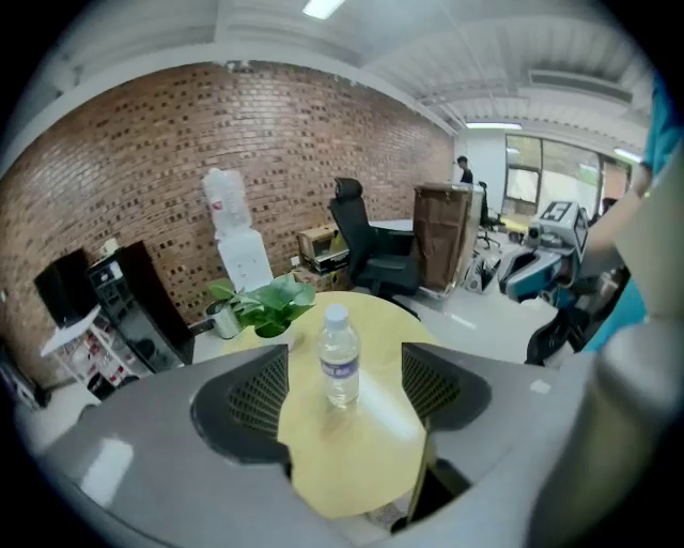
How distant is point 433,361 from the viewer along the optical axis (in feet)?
0.186

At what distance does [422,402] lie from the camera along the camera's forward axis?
0.202ft

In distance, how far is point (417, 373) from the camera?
68 mm

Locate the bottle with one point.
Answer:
(339, 356)

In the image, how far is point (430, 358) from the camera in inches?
2.33
